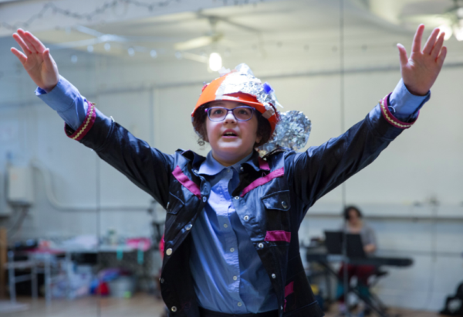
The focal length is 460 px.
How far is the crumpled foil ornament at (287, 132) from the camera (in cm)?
155.8
